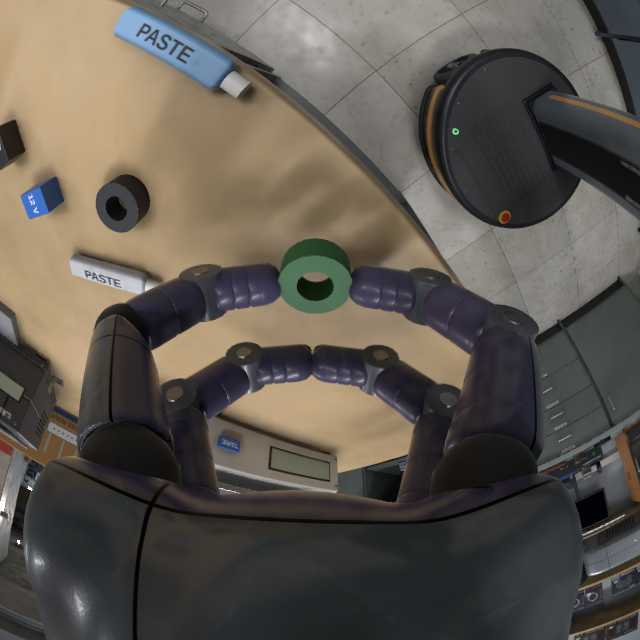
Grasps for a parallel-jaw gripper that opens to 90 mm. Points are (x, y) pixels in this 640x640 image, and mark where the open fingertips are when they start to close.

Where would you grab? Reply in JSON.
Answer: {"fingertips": [[37, 167], [56, 221]]}

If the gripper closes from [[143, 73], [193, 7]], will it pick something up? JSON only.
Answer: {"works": true}

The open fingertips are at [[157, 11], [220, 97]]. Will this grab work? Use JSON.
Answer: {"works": false, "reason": "too_narrow"}

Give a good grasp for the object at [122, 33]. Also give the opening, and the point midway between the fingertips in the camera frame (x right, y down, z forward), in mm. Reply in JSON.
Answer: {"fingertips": [[160, 85], [212, 15]], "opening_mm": 42, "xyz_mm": [-61, -121, 73]}

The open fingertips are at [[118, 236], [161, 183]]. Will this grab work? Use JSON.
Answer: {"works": true}

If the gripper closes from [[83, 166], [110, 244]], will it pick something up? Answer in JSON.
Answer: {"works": false, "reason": "misses"}

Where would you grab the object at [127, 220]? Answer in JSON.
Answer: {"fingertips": [[103, 165], [150, 234]]}

